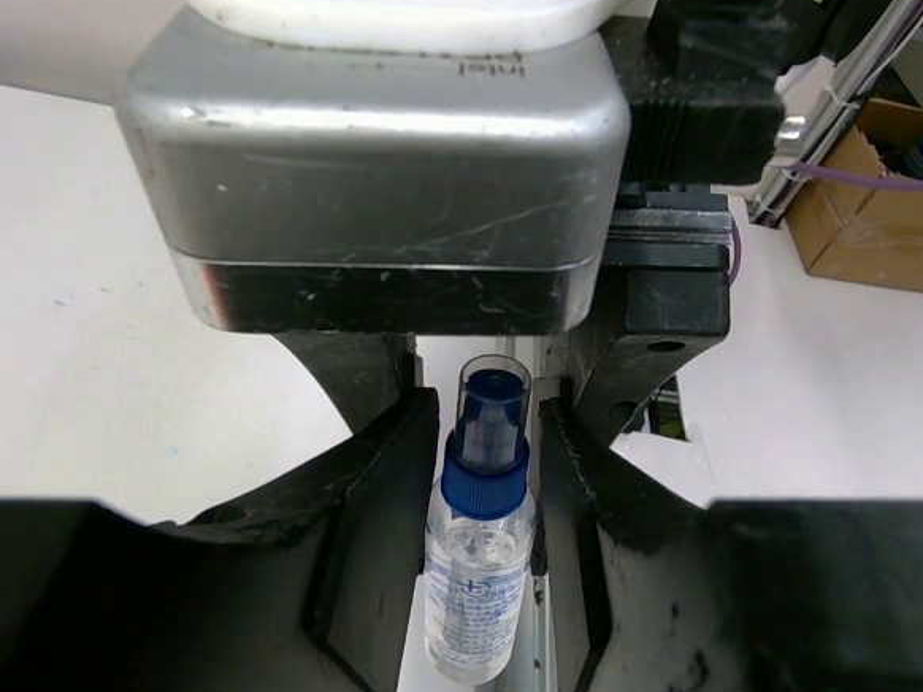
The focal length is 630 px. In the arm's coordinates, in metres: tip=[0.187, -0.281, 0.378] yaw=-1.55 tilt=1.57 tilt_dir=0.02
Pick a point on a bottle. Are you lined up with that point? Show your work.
Bottle: pixel (481, 518)
Where the gripper would land, going straight down: (482, 406)
Offset right in the picture ≈ 0.006 m
Offset up in the picture ≈ -0.015 m
Picture right, in the arm's axes = (cos(yaw), sin(yaw)) = (cos(-1.55), sin(-1.55)) = (0.021, -1.000)
Picture up, in the arm's axes = (-sin(yaw), cos(yaw)) = (1.000, 0.021)
Move = offset right · picture right + offset up · picture up = 0.006 · (0.021, -1.000) + (-0.015) · (1.000, 0.021) = (-0.015, -0.006) m
Goal = tip + move = (0.187, -0.281) + (-0.015, -0.006) = (0.172, -0.287) m
Distance to move = √((-0.015)² + (-0.006)²) = 0.016 m
Lined up (within 0.02 m)? 0.016 < 0.02, so yes
